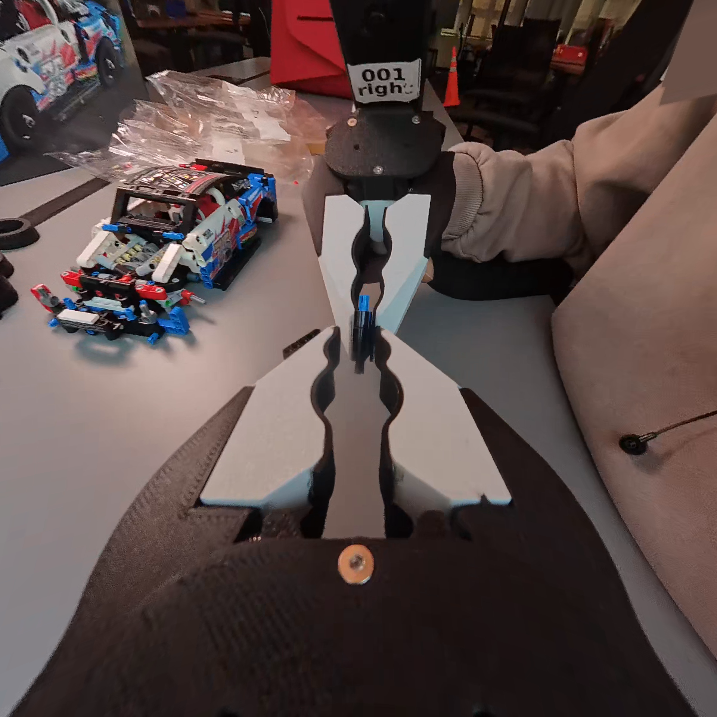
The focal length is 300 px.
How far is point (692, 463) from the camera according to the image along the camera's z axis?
0.510ft

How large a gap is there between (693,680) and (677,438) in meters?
0.109

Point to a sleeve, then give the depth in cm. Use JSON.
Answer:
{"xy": [524, 201], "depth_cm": 27.4}

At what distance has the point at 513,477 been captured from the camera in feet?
0.226

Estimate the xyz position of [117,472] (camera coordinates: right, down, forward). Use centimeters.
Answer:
(-14.0, 6.6, 17.5)

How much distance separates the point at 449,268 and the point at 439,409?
0.270 meters

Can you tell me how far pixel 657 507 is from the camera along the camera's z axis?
0.165 m

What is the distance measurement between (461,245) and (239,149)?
365 mm

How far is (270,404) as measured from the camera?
0.289ft

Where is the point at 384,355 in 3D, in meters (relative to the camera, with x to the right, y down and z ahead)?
(0.010, -0.001, 0.118)

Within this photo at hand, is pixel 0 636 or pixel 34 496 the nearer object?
pixel 0 636

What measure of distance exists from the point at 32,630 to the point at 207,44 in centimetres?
163.0

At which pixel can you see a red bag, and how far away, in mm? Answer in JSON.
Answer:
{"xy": [306, 50], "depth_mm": 737}

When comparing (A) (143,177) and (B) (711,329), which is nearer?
(B) (711,329)

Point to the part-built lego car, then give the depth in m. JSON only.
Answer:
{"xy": [174, 248], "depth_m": 0.255}

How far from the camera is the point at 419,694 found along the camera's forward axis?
0.038m

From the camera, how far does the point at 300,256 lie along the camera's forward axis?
0.345 metres

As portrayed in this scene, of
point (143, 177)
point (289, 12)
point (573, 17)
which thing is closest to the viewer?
point (143, 177)

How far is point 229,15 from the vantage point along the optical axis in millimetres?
3072

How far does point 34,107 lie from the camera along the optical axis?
389 millimetres

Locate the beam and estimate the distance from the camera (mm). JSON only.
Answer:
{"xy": [362, 334], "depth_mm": 152}
